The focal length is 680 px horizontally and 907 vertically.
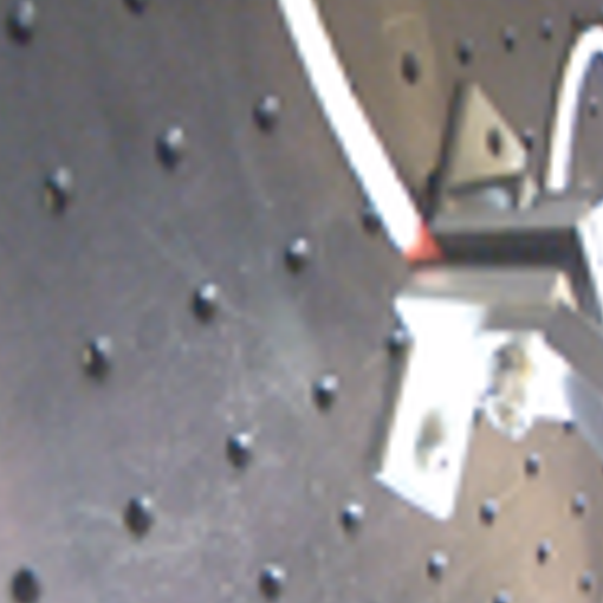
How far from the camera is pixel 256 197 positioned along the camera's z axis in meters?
0.143

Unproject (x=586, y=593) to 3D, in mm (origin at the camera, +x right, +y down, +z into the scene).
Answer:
(105, 81, 229)

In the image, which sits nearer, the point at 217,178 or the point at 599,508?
the point at 217,178

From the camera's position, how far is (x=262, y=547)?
0.142 metres

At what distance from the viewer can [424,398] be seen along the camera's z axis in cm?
16.9

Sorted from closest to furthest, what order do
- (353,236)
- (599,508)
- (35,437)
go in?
(35,437), (353,236), (599,508)

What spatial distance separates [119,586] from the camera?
0.122 m

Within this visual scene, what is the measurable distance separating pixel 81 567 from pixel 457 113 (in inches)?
5.12

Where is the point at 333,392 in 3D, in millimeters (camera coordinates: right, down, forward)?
(7, 16, 155)

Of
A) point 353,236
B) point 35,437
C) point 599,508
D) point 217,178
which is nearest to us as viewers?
point 35,437

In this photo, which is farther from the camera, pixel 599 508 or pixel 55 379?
pixel 599 508

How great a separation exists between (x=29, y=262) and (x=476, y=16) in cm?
14.0

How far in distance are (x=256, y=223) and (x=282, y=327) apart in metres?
0.018

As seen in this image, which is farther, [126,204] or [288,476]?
[288,476]

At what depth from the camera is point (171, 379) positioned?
0.130 metres

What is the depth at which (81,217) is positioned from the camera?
11.9 cm

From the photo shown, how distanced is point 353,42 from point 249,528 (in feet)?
0.292

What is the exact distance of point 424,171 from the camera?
175 mm

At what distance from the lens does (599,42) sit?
23.4 centimetres

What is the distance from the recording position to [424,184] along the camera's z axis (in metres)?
0.176

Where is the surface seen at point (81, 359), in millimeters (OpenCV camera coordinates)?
(-40, 8, 119)

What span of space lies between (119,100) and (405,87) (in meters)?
0.079
